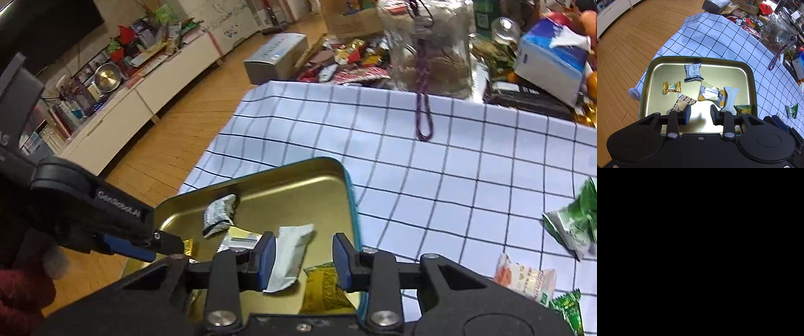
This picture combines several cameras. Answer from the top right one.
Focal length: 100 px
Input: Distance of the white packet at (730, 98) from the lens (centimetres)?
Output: 24.5 cm
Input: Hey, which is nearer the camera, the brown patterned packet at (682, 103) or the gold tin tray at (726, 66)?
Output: the brown patterned packet
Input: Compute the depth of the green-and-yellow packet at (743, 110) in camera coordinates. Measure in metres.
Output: 0.233 m
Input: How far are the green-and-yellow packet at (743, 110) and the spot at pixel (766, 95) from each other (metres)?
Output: 0.127 m
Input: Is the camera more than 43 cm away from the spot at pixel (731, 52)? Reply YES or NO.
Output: NO
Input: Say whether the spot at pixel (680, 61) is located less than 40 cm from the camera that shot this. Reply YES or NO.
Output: YES
